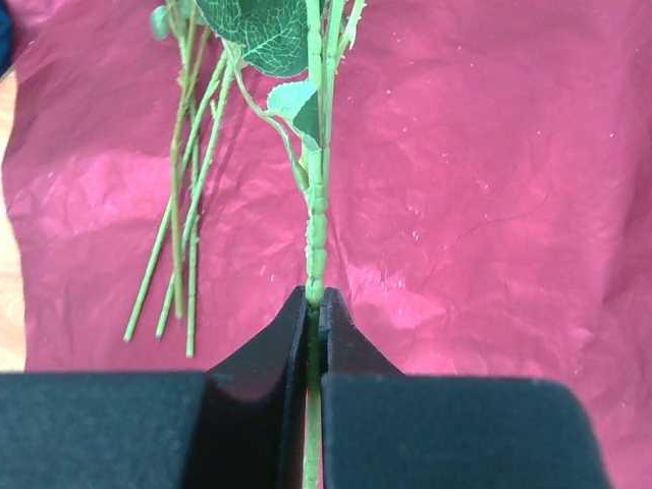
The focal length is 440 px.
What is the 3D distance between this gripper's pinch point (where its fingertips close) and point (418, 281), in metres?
0.17

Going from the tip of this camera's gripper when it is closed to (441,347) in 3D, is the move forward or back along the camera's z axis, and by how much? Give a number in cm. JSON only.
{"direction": "forward", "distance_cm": 13.7}

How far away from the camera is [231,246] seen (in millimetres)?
341

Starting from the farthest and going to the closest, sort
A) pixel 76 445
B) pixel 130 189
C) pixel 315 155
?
pixel 130 189, pixel 315 155, pixel 76 445

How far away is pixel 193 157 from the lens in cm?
36.1

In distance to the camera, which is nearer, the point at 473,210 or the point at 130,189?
the point at 473,210

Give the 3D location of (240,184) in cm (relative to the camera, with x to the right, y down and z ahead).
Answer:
(-6.8, -4.8, 35.2)

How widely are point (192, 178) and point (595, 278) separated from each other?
303 mm

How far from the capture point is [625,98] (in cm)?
29.2

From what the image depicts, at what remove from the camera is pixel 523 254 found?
0.954 ft

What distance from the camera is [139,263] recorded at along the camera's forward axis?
1.164ft

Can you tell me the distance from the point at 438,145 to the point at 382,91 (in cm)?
6.4

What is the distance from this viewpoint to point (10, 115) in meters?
0.42

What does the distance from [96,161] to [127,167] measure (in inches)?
1.11

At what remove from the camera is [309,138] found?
11.7 centimetres

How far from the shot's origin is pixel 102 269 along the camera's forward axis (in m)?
0.36

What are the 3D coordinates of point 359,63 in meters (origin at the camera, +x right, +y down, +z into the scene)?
(0.027, -0.147, 0.353)

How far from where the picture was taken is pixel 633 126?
0.936 feet

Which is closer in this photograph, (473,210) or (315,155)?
(315,155)

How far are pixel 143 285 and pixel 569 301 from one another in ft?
1.01

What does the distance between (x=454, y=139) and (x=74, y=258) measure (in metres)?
0.32

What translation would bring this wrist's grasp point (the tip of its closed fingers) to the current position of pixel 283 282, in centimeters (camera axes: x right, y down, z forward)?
(-2.8, 0.9, 17.5)

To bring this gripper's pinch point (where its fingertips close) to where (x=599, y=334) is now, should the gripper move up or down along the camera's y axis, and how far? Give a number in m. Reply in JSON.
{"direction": "down", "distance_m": 0.038}

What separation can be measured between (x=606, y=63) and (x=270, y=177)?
0.26 metres

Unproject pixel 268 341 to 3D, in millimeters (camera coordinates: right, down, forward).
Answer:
(-12, 21, 96)

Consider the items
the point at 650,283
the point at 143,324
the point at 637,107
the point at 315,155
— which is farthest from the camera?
the point at 143,324

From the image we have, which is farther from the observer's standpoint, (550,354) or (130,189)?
(130,189)
